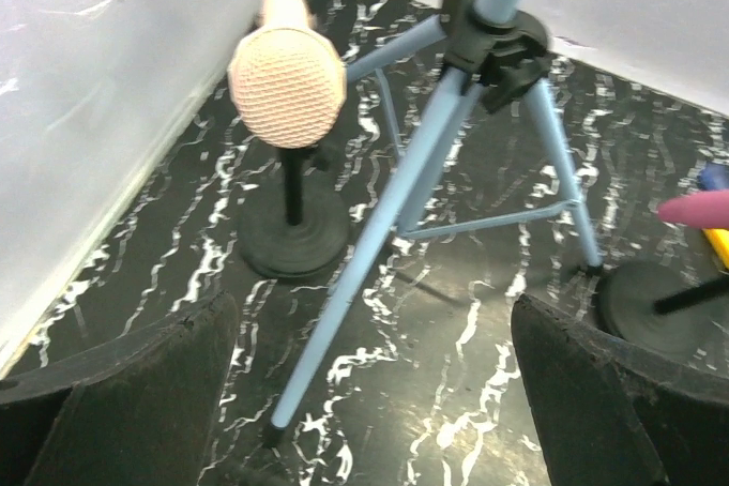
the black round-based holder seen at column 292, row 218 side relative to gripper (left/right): left
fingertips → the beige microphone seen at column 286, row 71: 101 mm
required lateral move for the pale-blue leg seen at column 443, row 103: right
